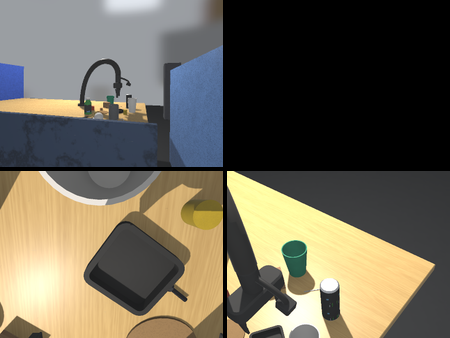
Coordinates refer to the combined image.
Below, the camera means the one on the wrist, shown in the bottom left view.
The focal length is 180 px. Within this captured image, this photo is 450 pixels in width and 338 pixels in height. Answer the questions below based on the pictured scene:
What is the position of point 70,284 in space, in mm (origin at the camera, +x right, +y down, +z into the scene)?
(-53, 39, 238)

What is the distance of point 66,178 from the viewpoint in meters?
0.118

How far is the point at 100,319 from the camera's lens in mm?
252

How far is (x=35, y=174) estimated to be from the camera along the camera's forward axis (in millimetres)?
201

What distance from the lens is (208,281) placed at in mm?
230

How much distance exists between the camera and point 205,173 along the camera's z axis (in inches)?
7.67

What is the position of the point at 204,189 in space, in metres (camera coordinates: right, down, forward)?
(0.101, -0.070, 0.200)

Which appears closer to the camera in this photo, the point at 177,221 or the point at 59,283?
the point at 177,221

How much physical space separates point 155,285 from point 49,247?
139mm

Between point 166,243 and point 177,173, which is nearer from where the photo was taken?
point 177,173

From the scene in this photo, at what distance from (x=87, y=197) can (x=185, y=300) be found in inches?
7.45

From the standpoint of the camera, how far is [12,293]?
245 millimetres

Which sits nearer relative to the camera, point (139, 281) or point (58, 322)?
point (139, 281)

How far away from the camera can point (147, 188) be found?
201 mm

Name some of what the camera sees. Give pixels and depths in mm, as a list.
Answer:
- cylinder [202, 213]: 173 mm
- bolt [178, 294]: 229 mm
- tray [133, 269]: 226 mm

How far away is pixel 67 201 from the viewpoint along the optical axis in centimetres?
20.8

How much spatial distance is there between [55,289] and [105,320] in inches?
3.08
